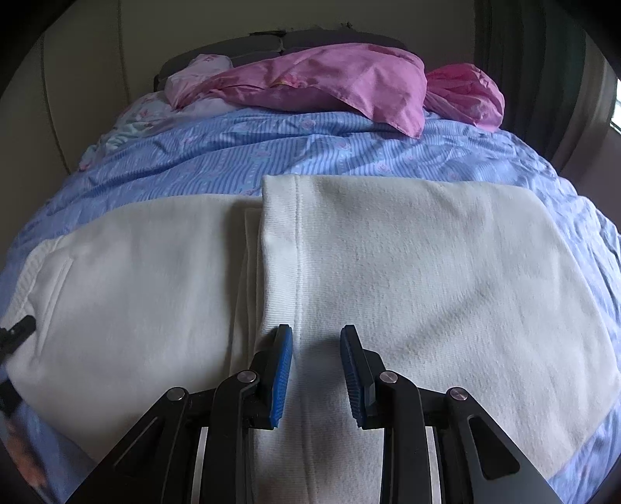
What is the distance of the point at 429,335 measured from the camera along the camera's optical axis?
11.4 centimetres

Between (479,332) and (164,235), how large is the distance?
0.223 meters

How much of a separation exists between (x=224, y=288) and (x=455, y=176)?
0.960ft

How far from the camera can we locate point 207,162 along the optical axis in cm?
27.0

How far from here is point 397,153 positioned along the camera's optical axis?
0.910 feet

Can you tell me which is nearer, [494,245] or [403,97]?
[494,245]

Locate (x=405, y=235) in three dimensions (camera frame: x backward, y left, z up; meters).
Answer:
(-0.139, -0.056, 0.019)

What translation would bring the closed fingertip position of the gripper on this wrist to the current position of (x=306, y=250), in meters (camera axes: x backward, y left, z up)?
(-0.006, 0.005, 0.046)

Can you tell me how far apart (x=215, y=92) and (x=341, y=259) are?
20.66 inches

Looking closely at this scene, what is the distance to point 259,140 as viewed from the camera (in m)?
0.308

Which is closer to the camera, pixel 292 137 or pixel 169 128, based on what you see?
pixel 292 137

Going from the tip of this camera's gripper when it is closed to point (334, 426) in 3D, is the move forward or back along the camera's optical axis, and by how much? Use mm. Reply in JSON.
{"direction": "back", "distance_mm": 39}

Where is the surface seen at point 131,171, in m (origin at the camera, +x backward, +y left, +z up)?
(-0.286, 0.302, 0.157)

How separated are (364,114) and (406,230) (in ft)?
0.978

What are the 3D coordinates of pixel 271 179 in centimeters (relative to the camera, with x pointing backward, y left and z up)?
(-14.8, 2.8, 5.7)

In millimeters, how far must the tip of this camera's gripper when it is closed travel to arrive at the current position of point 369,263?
49

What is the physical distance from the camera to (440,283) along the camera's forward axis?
4.98 inches

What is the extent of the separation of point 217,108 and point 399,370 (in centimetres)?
53.3

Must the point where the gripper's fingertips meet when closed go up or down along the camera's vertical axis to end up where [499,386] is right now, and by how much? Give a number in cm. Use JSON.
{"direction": "down", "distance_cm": 3.4}

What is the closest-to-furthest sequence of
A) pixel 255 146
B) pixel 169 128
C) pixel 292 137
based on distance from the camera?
pixel 255 146 < pixel 292 137 < pixel 169 128

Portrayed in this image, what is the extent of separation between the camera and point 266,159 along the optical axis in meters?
0.257

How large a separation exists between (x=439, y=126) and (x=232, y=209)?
0.440m

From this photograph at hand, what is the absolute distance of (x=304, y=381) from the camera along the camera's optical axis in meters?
0.104

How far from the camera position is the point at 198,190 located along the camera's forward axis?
22.3 centimetres

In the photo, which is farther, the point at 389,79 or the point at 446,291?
the point at 389,79

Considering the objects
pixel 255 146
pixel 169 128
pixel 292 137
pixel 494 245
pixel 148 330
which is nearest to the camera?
pixel 148 330

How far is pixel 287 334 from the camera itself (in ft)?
0.340
